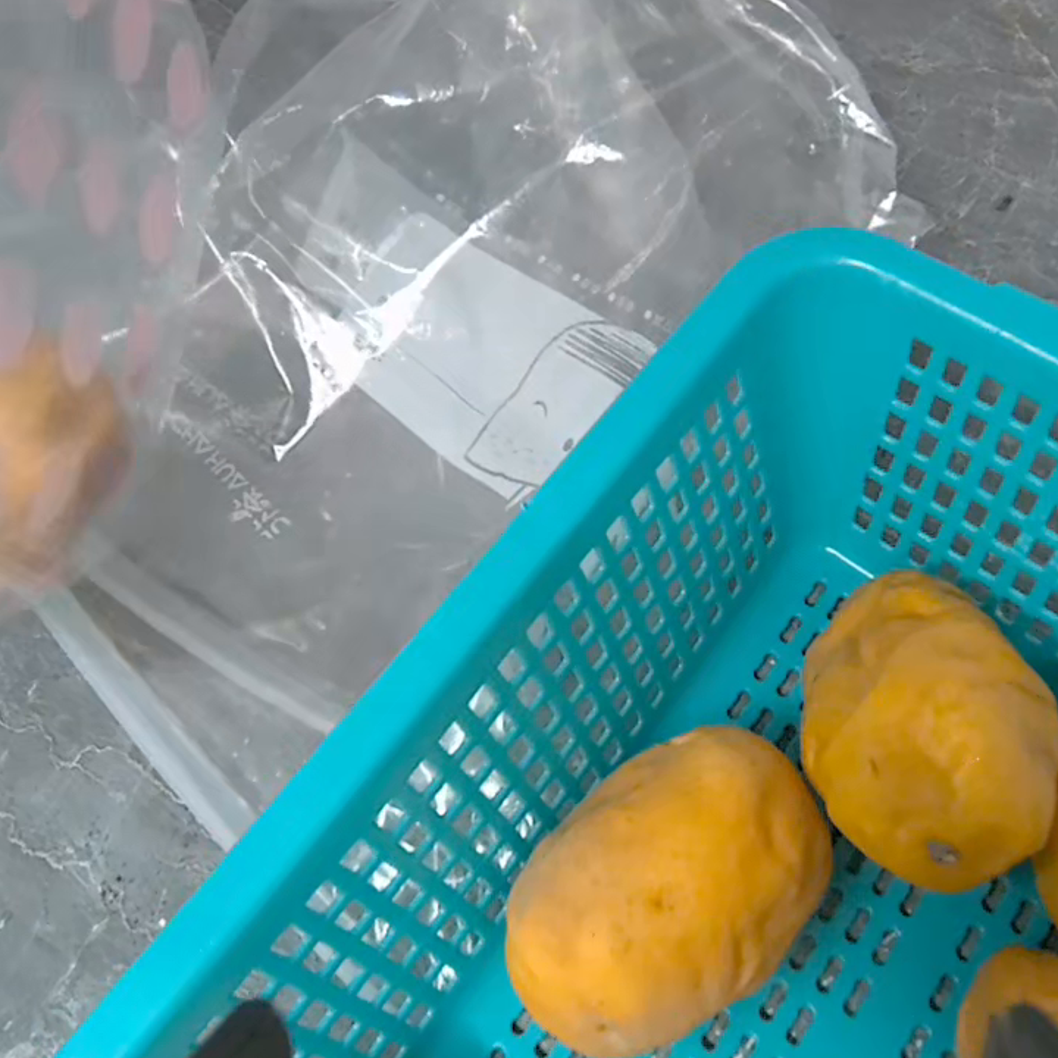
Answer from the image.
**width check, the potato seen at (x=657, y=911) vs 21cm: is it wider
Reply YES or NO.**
NO.

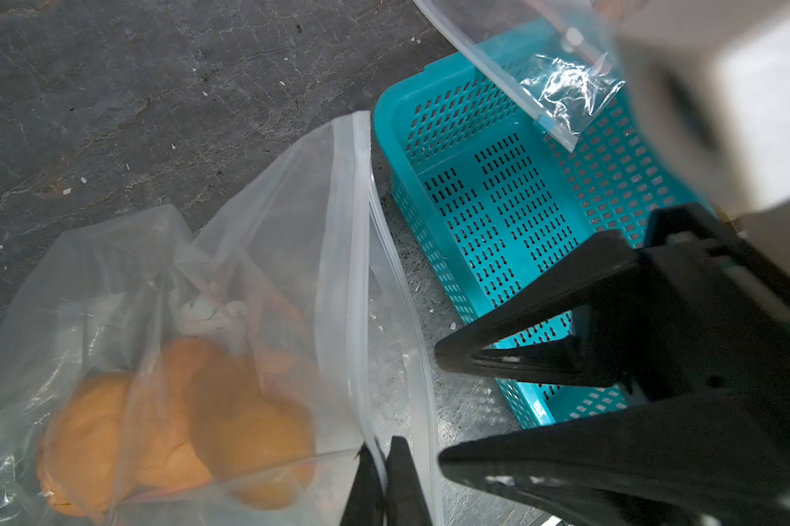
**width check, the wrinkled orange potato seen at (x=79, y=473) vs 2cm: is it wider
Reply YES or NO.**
YES.

